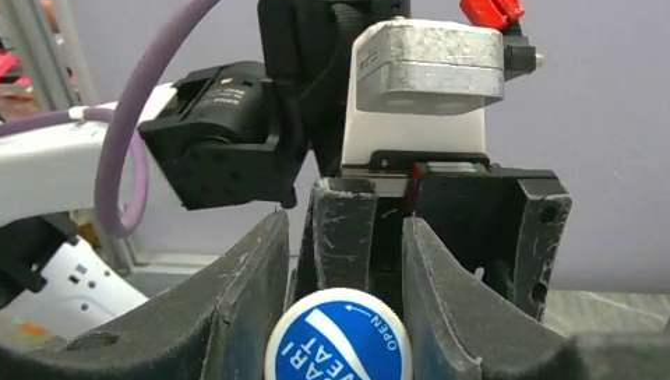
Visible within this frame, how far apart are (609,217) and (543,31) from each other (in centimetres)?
26.9

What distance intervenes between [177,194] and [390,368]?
24.5 centimetres

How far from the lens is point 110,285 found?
511 mm

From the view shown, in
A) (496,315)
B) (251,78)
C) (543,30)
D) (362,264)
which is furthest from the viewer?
(543,30)

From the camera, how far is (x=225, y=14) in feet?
2.10

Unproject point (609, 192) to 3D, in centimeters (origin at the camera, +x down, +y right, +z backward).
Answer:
(0.3, 33.1, -71.3)

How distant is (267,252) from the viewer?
12.3 cm

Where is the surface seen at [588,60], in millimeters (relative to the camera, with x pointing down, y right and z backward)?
(-136, 267, -615)

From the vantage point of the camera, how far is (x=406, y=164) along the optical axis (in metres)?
0.23

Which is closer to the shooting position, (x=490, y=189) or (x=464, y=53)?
(x=464, y=53)

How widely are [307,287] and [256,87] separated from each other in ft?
0.46

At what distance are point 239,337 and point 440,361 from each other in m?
0.04

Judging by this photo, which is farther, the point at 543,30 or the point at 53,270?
the point at 543,30

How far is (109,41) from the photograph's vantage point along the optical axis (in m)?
0.69

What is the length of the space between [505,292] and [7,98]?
1145mm

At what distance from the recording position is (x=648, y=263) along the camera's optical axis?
2.536 ft

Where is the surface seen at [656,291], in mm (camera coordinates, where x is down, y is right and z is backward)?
(136, 433, -798)

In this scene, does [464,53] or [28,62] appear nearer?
[464,53]

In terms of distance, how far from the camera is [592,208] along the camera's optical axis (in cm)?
73.2

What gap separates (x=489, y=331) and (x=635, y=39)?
0.61m

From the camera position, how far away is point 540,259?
0.774 ft

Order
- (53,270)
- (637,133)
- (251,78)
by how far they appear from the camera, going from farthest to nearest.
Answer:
(637,133), (53,270), (251,78)

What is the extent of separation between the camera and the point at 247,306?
106 mm
